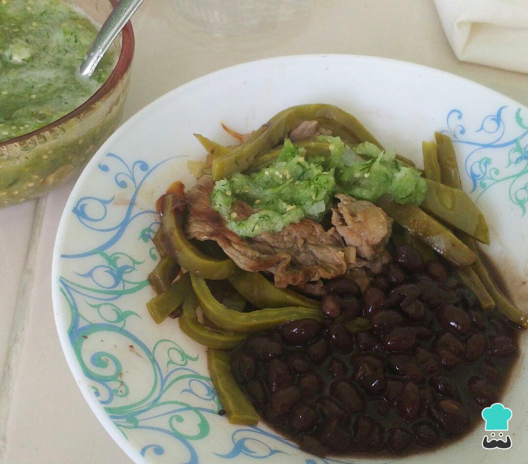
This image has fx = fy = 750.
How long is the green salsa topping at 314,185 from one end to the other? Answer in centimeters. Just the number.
8.4
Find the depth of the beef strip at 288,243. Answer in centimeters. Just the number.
30.4
